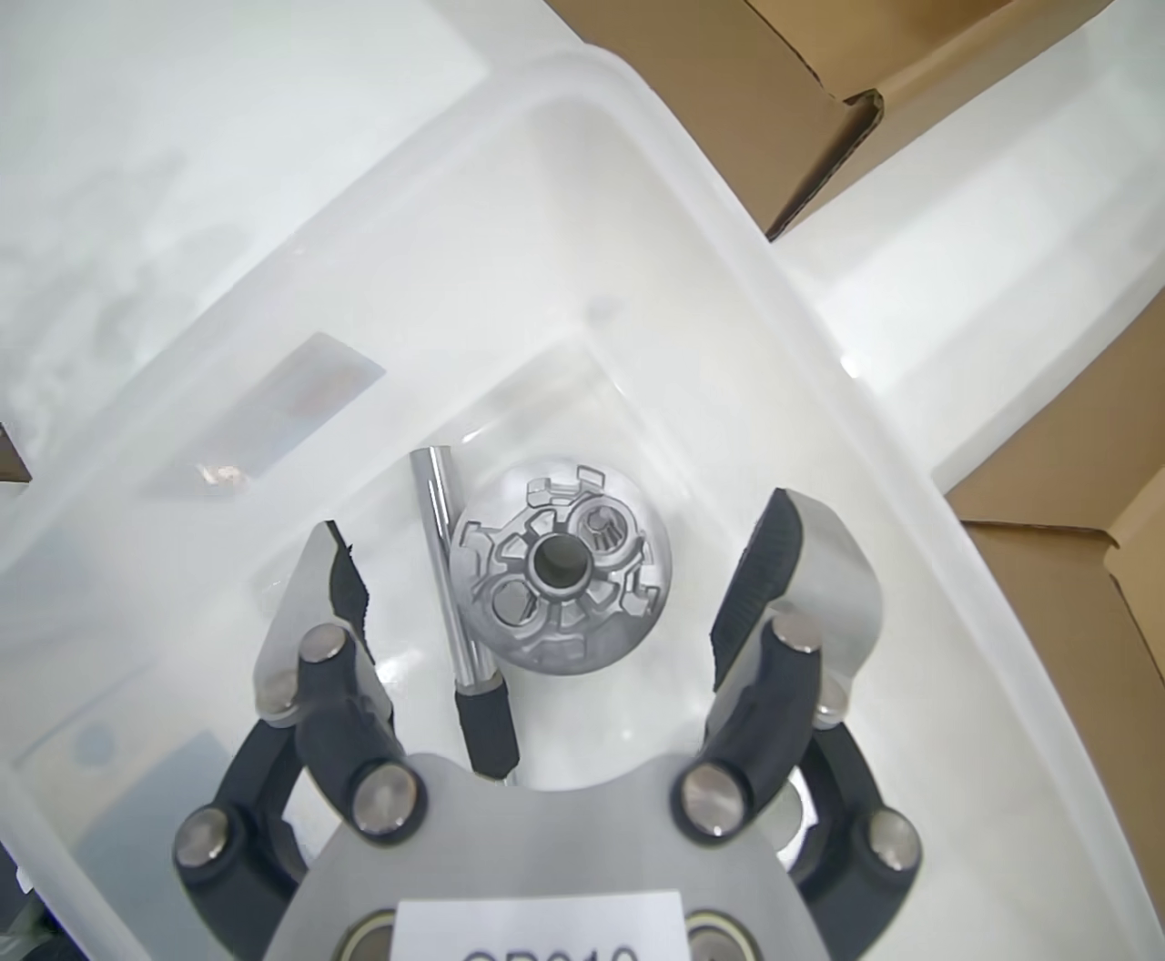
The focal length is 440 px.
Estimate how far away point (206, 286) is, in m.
0.18
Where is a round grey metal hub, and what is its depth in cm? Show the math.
Position in the image: (560, 559)
Endpoints: (535, 670), (584, 464)
Size in pixels = sqrt((584 - 535)^2 + (670 - 464)^2) = 212 px
Real size ≈ 5.2 cm
Depth = focal length * real size / size in pixels = 440 * 5.2 / 212 = 10.8 cm
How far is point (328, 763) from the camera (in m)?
0.06
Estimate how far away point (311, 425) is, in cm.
17.7
